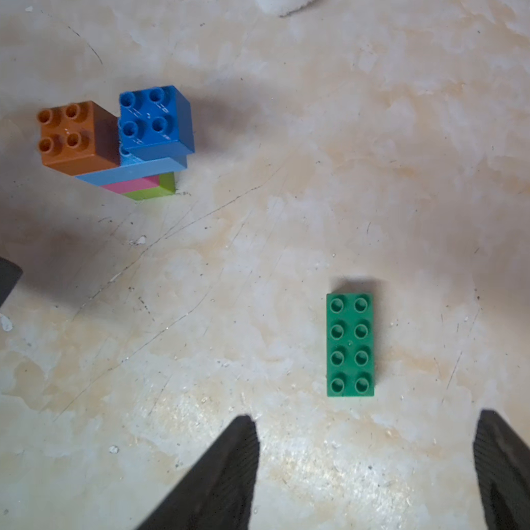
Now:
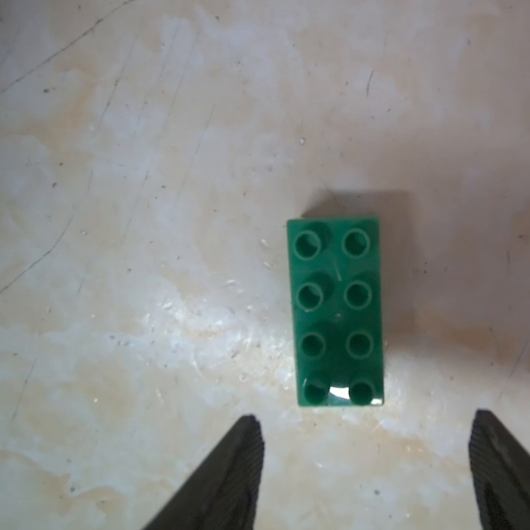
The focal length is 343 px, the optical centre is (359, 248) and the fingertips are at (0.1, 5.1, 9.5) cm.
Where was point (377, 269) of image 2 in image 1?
[371, 319]
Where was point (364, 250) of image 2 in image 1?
[364, 308]
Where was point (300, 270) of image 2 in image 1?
[332, 318]
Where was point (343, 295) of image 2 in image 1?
[353, 332]
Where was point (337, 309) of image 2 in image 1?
[350, 339]
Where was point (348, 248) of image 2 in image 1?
[356, 307]
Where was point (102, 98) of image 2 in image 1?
[234, 232]
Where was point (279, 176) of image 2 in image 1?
[321, 272]
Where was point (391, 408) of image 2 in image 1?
[378, 407]
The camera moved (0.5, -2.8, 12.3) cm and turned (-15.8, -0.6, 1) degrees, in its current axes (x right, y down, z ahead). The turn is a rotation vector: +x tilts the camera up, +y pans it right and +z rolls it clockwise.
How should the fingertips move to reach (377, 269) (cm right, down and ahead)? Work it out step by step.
In image 1: (371, 319)
Lens distortion: small, but non-square pixels can throw off triangulation
Depth ≈ 12.2 cm
Right of the camera = (x - centre x) × depth / focal length = (377 - 359) × 12.2 / 343 = 0.6 cm
Down from the camera = (y - centre y) × depth / focal length = (269 - 248) × 12.2 / 343 = 0.7 cm
From the fingertips = (right, down, depth) - fingertips = (0.6, 0.7, 12.2) - (0.1, 5.1, 9.5) = (0.5, -4.4, 2.7) cm
Would the fingertips close on that exact spot? no
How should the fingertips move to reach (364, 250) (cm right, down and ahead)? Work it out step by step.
In image 1: (364, 308)
Lens distortion: small, but non-square pixels can throw off triangulation
Depth ≈ 11.7 cm
Right of the camera = (x - centre x) × depth / focal length = (364 - 359) × 11.7 / 343 = 0.2 cm
Down from the camera = (y - centre y) × depth / focal length = (250 - 248) × 11.7 / 343 = 0.1 cm
From the fingertips = (right, down, depth) - fingertips = (0.2, 0.1, 11.7) - (0.1, 5.1, 9.5) = (0.1, -5.0, 2.2) cm
Would the fingertips close on that exact spot? no
